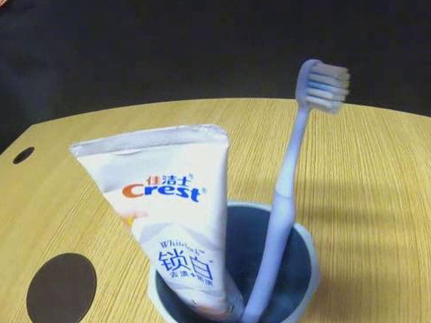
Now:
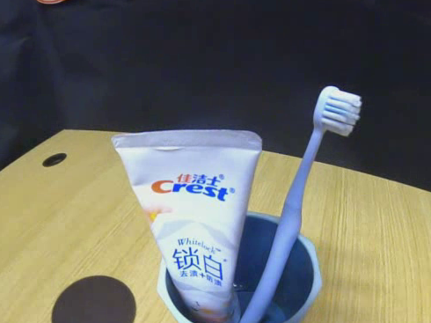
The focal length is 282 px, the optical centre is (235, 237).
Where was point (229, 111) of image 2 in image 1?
[176, 67]
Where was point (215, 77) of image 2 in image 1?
[153, 37]
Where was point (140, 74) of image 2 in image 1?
[82, 53]
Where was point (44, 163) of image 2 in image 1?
[15, 160]
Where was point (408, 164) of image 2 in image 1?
[378, 89]
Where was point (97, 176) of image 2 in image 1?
[61, 161]
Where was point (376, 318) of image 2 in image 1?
[365, 254]
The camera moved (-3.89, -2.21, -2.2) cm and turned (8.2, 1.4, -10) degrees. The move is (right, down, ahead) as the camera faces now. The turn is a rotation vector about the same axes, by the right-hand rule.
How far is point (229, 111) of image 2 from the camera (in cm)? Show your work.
Same point in image 1: (176, 67)
Lens distortion: too large to triangulate
Depth by eye ≈ 38.5 cm
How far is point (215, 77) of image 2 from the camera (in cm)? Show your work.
Same point in image 1: (153, 37)
Lens distortion: too large to triangulate
Depth by eye ≈ 33.7 cm
